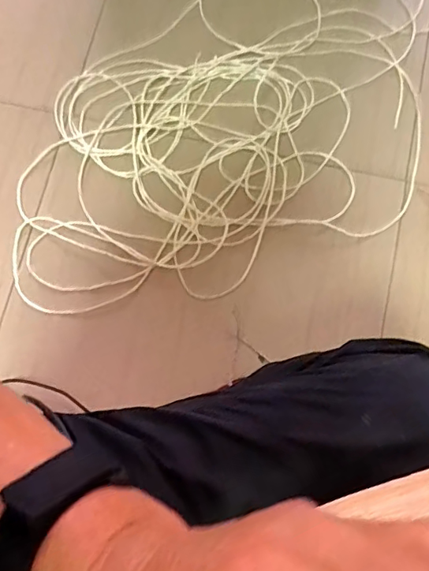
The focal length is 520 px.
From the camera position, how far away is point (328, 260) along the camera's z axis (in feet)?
2.760

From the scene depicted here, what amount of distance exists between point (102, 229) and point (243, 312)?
272mm

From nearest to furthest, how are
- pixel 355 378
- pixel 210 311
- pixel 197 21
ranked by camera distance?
pixel 355 378
pixel 210 311
pixel 197 21

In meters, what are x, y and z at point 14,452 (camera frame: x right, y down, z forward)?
(-0.082, 0.069, 0.214)

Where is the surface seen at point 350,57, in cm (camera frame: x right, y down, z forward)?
(24.6, -41.0, 93.1)

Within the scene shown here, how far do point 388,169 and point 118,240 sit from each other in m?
0.471

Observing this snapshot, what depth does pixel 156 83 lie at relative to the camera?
0.927 meters

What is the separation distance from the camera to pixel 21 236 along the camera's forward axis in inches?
33.91

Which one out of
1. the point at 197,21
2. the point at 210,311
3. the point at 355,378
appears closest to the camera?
the point at 355,378

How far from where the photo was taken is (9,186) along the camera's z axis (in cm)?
91.9

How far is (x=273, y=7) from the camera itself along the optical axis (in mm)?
1050

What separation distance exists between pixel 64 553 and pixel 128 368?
0.653m

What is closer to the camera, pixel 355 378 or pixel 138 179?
pixel 355 378

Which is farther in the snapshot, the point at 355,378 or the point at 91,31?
the point at 91,31

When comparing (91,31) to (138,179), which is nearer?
(138,179)

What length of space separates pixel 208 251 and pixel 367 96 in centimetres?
40.3

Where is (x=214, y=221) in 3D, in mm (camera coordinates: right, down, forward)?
(1, -106, 857)

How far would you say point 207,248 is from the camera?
0.839 metres

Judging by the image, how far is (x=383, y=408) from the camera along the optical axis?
34.9cm

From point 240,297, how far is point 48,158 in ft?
1.349

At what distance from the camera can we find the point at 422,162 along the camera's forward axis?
0.873 m

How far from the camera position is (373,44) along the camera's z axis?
0.948 meters

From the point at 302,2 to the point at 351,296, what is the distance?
0.645m
